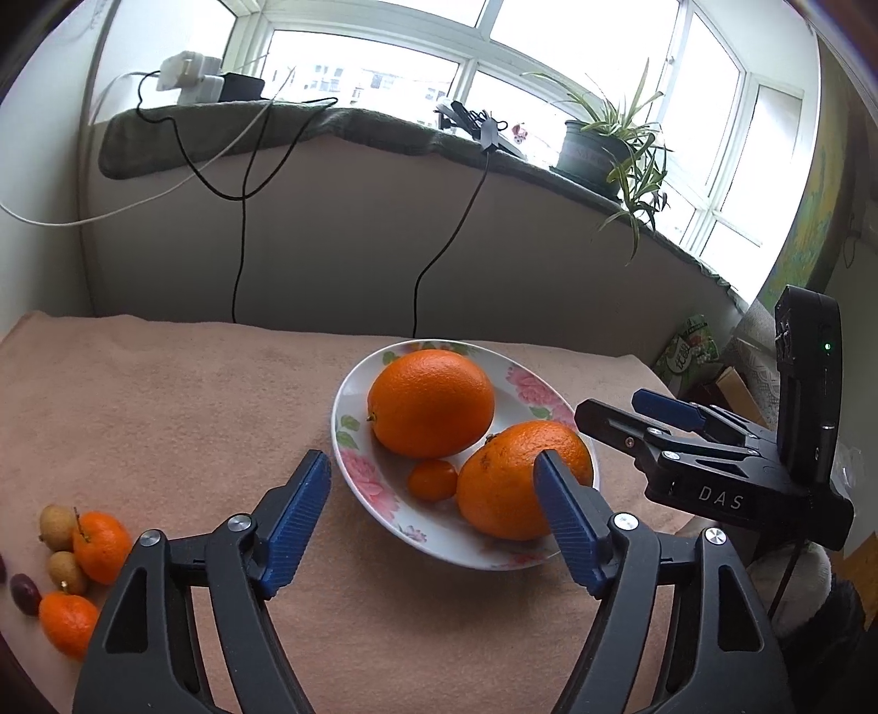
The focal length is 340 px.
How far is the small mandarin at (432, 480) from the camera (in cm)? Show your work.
Actual size ≈ 2.5 cm
Endpoints: (432, 459), (432, 503)
Apparent size = 503 − 459 = 44 px
Depth = focal length × actual size / apparent size = 340 × 2.5 / 44 = 19.3 cm
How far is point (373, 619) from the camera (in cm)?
12.7
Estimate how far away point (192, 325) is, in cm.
23.8
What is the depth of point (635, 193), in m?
0.331
